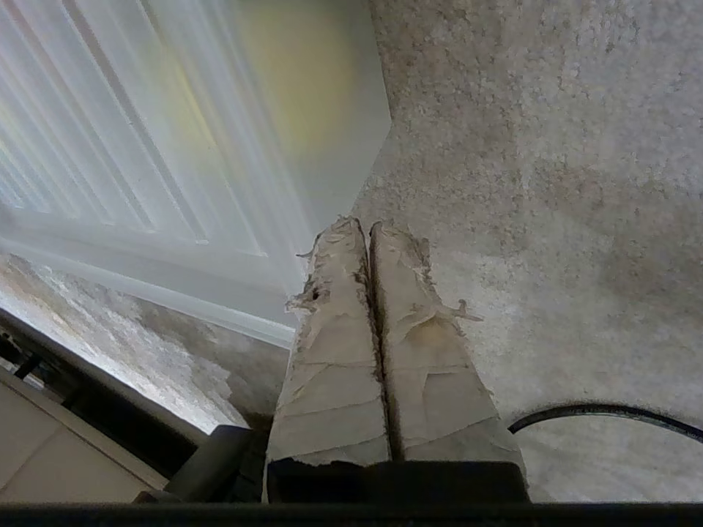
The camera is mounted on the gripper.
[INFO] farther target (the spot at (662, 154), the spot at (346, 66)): the spot at (346, 66)
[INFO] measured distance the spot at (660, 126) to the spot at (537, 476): 289 mm
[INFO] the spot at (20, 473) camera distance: 968 mm
